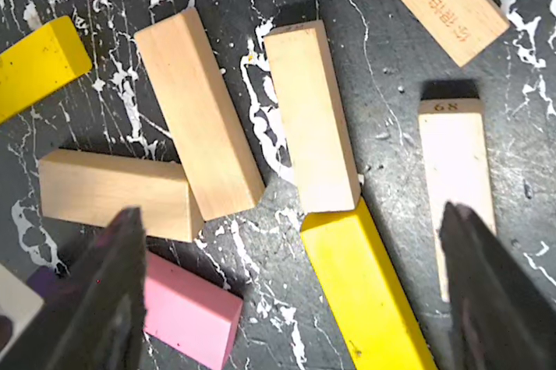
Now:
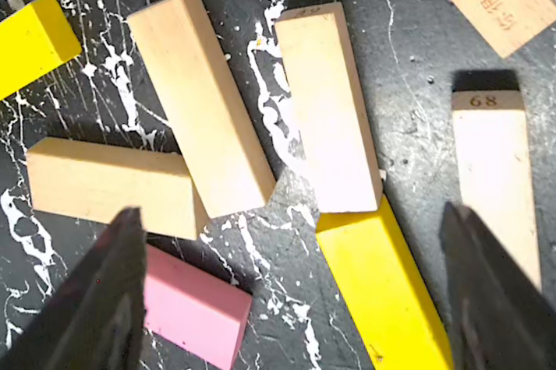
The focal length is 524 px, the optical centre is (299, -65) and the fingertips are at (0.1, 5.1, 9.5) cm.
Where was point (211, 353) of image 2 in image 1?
[204, 355]
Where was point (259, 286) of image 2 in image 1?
[249, 290]
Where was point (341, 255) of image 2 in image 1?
[323, 253]
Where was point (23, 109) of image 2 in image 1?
[37, 122]
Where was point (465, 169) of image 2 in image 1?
[431, 170]
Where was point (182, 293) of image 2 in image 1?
[178, 294]
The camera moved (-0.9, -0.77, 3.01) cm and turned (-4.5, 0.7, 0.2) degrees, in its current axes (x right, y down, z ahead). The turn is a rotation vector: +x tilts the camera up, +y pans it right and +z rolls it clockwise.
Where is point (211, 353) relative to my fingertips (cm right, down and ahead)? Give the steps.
In image 1: (204, 355)
Lens distortion: small
Without the rotation = (204, 355) rotated by (4.5, -0.7, -0.2) degrees = (204, 292)
Parallax in y = 292 - 353 = -61 px
Pixels from centre = 292 - (-65) = 357 px
Depth = (focal length * move down - pixels from centre * move ahead) / parallax = (524 * (-0.77) - 357 * 3.01) / (-61) = (-403.48 - 1074.57) / (-61) = -1478.05 / (-61) = 24.2 cm
Right of the camera: about -4.0 cm
Down from the camera: about 18.0 cm
From the fingertips = (right, down, depth) - fingertips = (-4.0, 18.0, 24.2) - (0.1, 5.1, 9.5) = (-4.1, 12.9, 14.7) cm
Would the fingertips close on that exact spot? no
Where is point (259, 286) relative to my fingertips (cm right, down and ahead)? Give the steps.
In image 1: (249, 290)
Lens distortion: small
Without the rotation = (249, 290) rotated by (4.5, -0.7, -0.2) degrees = (246, 233)
Parallax in y = 233 - 286 = -53 px
Pixels from centre = 233 - (-65) = 298 px
Depth = (focal length * move down - pixels from centre * move ahead) / parallax = (524 * (-0.77) - 298 * 3.01) / (-53) = (-403.48 - 896.98) / (-53) = -1300.46 / (-53) = 24.5 cm
Right of the camera: about -1.9 cm
Down from the camera: about 15.3 cm
From the fingertips = (right, down, depth) - fingertips = (-1.9, 15.3, 24.5) - (0.1, 5.1, 9.5) = (-2.0, 10.2, 15.0) cm
Would the fingertips close on that exact spot? no
